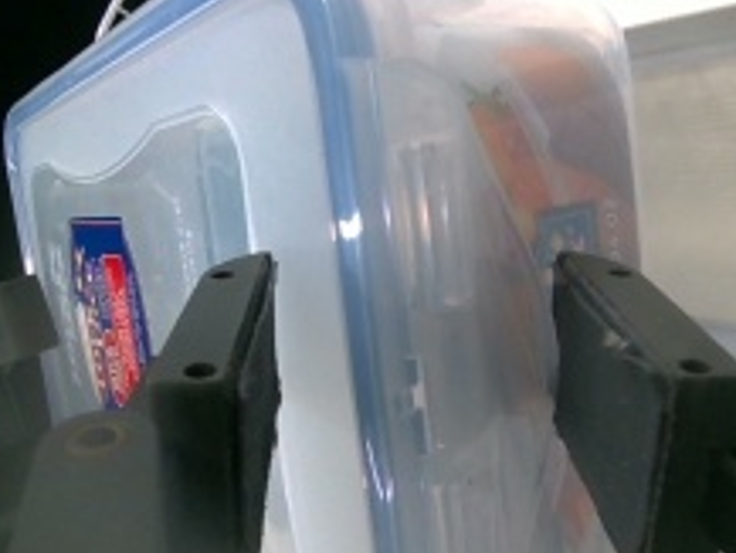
> Depth to the surface at <351, 167>, please. In metres, please. Answer in JSON.
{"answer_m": 0.08}
> From where this photo was taken, how far away is the surface at <157, 150> (metres)? Answer in JSON.
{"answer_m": 0.17}
> How far does the camera sit from the surface at <361, 252> (metres)? Answer in JSON.
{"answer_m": 0.09}
